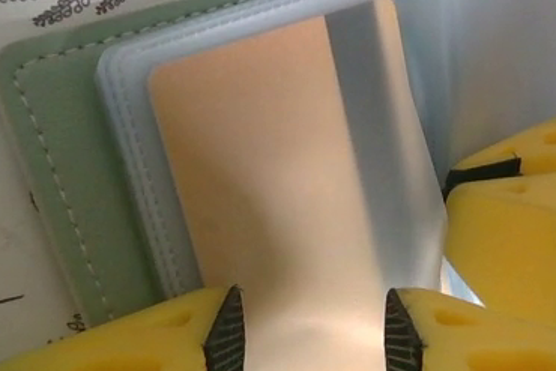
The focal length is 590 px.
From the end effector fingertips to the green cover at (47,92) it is 0.054 metres.
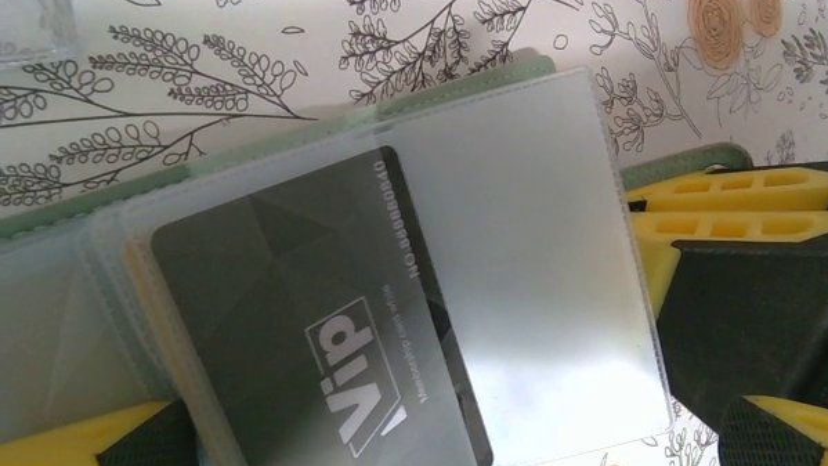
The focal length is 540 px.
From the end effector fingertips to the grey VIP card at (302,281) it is 0.038 metres.
